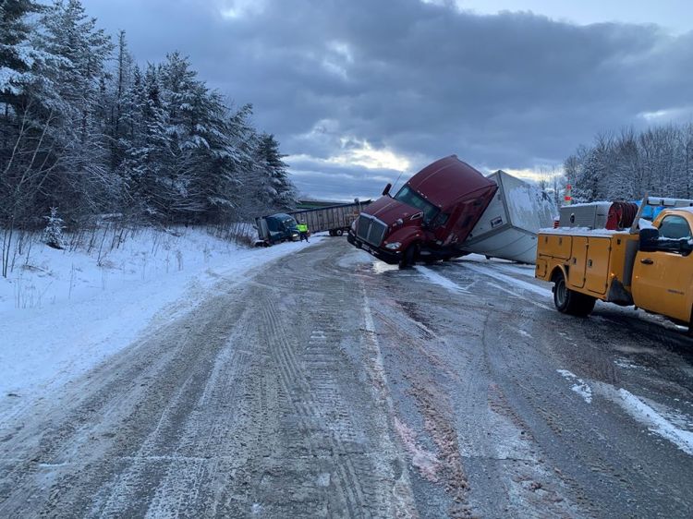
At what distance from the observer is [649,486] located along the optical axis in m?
3.15

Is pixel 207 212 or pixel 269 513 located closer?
pixel 269 513

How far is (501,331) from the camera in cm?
757

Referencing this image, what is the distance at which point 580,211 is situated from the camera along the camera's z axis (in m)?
9.30

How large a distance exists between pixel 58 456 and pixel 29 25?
1677 centimetres

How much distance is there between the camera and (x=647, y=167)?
204ft

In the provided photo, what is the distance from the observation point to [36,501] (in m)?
2.83

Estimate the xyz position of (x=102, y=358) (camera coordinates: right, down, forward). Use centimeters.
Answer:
(-296, 121, 570)

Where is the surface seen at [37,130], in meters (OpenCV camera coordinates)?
(-9.93, -4.14, 15.11)

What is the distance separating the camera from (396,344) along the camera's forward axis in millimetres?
6531

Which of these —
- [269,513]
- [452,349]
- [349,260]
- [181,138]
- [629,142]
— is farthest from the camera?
[629,142]

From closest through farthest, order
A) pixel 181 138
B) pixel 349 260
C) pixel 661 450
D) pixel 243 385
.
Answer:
pixel 661 450, pixel 243 385, pixel 349 260, pixel 181 138

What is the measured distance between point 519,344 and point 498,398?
7.61ft

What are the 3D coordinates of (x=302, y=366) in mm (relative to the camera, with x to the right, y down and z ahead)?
(-511, 1243, 5477)

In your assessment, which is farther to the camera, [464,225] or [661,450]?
[464,225]

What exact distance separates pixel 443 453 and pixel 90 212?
57.7 feet

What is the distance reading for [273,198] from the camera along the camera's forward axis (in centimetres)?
5175

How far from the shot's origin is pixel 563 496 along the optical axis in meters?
2.98

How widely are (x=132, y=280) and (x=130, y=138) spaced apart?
2155cm

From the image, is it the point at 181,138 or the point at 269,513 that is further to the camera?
the point at 181,138

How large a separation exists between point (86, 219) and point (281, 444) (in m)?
16.3

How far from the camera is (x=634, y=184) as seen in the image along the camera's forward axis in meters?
61.7

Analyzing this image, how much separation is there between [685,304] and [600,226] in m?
2.98
